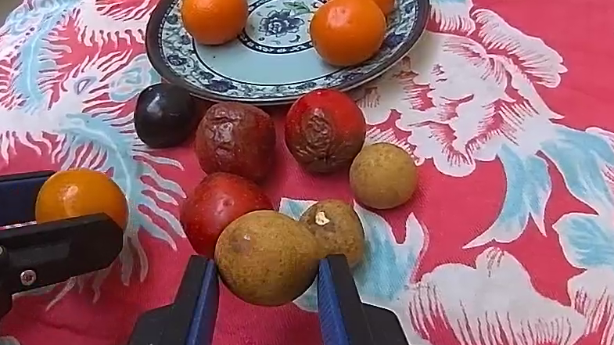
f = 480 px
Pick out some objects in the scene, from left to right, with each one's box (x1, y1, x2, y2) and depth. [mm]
1. black round fruit: [134, 83, 202, 149]; 199 mm
2. red fruit: [180, 172, 273, 258]; 156 mm
3. red fruit: [195, 102, 276, 181]; 174 mm
4. red fruit: [284, 89, 366, 174]; 168 mm

